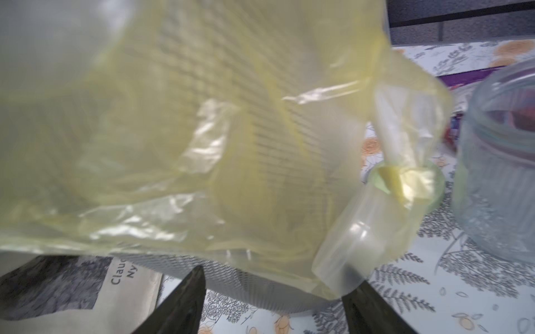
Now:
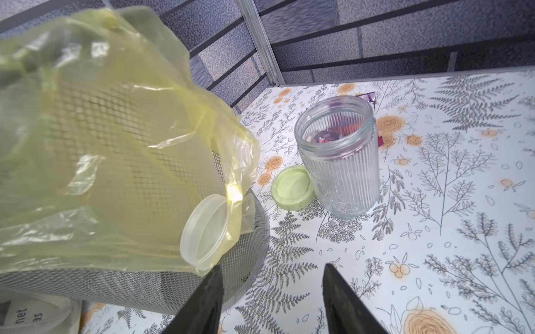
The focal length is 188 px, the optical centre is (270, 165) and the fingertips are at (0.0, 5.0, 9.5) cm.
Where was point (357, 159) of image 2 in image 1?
out of view
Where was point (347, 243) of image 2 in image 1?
[499, 298]
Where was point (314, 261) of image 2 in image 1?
[429, 300]
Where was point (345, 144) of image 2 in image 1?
out of view
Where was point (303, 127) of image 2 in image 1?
[484, 98]
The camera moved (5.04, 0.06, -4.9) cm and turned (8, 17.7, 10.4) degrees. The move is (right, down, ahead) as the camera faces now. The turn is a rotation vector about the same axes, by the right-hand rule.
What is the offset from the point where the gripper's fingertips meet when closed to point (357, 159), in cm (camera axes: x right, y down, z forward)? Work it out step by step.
Match in image 1: out of view, so can't triangulate
Depth: about 17.7 cm
Right of the camera = (x - centre x) * depth / focal length = (357 - 270) * 17.7 / 188 = 8.2 cm
Down from the camera = (y - centre y) * depth / focal length = (159 - 165) * 17.7 / 188 = -0.6 cm
Offset = (right, down, depth) - fingertips = (8.2, -0.6, 17.7) - (0.0, 5.0, 9.5) = (8.2, -5.6, 8.2) cm
Is that point where the fingertips would close? no
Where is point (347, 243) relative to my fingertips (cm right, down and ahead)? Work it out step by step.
Match in image 1: (499, 298)
Lens distortion: small
With the camera's turn undone = (499, 298) rotated by (-8, -17.7, -10.4) degrees = (419, 265)
Disparity in x = 419 - 347 = 72 px
Pixels from centre = 419 - 270 = 149 px
Depth = (focal length * move right - pixels from centre * move ahead) / disparity = (188 * 5.04 - 149 * (-4.9)) / 72 = (947.52 - (-730.1)) / 72 = 1677.62 / 72 = 23.3 cm
Right of the camera: about 9.5 cm
Down from the camera: about 9.1 cm
Offset = (right, down, depth) - fingertips = (9.5, 9.1, 23.3) - (0.0, 5.0, 9.5) = (9.5, 4.1, 13.8) cm
Is that point where the fingertips would close? no
